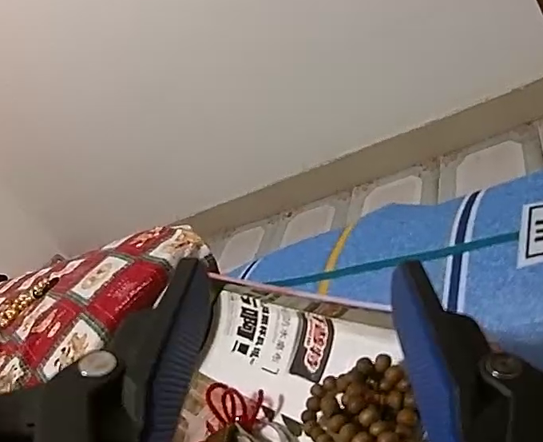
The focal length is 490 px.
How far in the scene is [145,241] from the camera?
65.9 cm

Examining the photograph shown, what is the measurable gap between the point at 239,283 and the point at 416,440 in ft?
0.39

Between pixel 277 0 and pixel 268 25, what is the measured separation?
0.08 metres

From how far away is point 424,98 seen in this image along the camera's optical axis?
123.4cm

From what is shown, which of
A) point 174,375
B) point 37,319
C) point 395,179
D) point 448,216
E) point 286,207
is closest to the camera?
point 174,375

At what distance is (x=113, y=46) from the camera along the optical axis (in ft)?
4.55

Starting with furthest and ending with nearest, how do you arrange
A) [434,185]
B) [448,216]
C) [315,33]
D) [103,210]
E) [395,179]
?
[103,210]
[395,179]
[434,185]
[315,33]
[448,216]

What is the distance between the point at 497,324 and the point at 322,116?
1.23 metres

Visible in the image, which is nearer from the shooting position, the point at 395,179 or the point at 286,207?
the point at 395,179

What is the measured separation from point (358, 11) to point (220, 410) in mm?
1085

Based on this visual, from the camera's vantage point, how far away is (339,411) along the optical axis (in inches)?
7.31

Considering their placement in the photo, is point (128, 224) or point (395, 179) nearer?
point (395, 179)

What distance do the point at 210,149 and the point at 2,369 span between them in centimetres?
114.3

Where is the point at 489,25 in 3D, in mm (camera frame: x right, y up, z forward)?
(531, 460, 1033)

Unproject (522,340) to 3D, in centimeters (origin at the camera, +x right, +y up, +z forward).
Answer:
(9.7, -5.0, 17.0)

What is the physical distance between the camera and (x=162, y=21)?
50.22 inches

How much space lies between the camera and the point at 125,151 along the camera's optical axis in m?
1.71

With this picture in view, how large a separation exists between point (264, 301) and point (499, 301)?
13.1cm

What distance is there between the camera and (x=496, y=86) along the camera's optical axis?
3.760 feet

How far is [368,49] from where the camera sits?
117.5cm

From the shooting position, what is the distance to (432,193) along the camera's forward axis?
126.6 centimetres

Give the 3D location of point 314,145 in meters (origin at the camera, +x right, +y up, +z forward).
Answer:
(0.128, 0.224, 1.453)

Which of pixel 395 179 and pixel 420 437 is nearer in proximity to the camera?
pixel 420 437
